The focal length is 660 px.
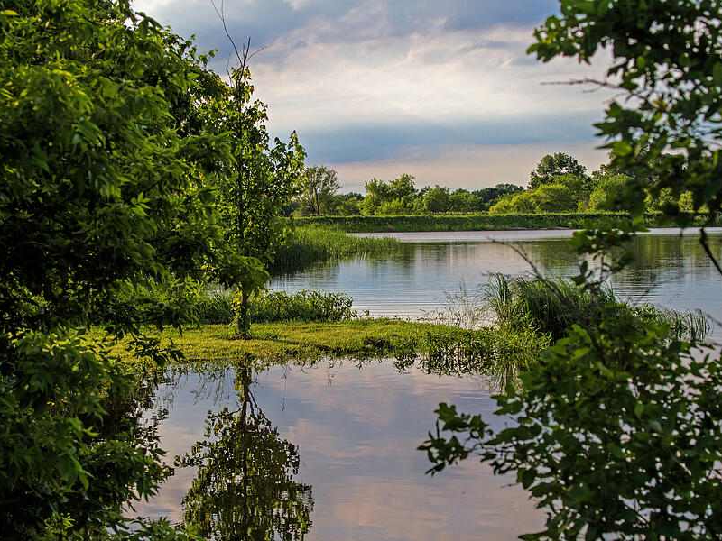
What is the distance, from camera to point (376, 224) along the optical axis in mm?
63982

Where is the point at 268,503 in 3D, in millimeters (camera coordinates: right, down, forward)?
(-729, 1841, 5209)

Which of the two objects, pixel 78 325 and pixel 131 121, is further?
pixel 78 325

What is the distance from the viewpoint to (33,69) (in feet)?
8.27

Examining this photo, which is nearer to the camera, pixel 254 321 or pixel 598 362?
pixel 598 362

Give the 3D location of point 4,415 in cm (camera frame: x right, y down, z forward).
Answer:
(-154, 63, 288)

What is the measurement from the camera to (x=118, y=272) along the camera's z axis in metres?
3.09

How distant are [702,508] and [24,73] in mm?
2768

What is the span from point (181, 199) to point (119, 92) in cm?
75

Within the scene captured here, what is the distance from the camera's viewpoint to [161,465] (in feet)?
19.4

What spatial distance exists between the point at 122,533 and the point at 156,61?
265 centimetres

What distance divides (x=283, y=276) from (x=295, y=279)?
1546 mm

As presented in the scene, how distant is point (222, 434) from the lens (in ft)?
22.3

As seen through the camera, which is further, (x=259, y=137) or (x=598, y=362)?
(x=259, y=137)

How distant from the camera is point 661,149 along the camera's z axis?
169 cm

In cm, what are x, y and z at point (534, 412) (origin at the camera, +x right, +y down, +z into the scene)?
(53, 44, 201)

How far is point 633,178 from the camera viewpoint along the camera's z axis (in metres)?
1.84

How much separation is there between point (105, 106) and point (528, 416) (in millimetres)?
2141

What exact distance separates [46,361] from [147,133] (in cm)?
153

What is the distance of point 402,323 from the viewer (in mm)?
12665

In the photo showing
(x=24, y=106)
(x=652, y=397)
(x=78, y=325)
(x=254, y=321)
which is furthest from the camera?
(x=254, y=321)

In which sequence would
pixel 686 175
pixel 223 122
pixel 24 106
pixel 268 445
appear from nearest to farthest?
pixel 686 175
pixel 24 106
pixel 268 445
pixel 223 122

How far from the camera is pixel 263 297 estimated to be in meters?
14.0
